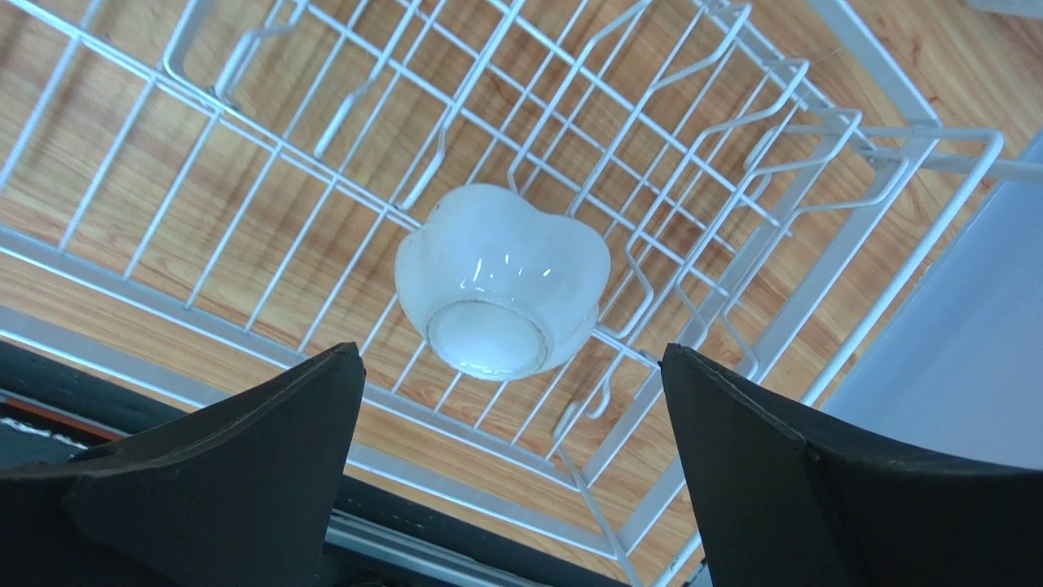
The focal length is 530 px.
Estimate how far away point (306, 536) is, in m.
0.109
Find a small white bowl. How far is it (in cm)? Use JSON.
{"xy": [502, 281], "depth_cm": 20.1}
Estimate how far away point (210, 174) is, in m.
0.265
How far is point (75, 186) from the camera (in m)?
0.252
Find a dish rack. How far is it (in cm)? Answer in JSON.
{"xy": [734, 160], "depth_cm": 33.8}
